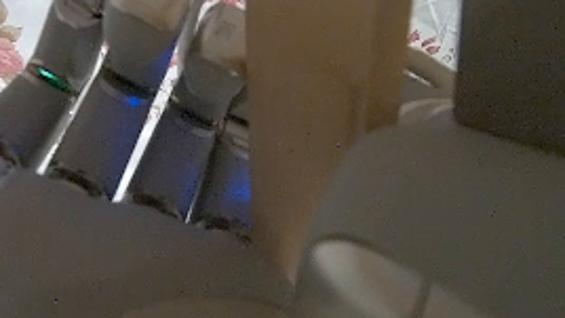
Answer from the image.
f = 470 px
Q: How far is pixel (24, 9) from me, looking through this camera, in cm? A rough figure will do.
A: 35cm
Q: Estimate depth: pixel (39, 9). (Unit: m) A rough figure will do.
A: 0.36m
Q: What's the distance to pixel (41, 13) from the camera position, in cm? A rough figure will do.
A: 36cm
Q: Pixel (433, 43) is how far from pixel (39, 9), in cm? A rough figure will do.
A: 47cm
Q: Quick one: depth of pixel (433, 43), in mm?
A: 628mm
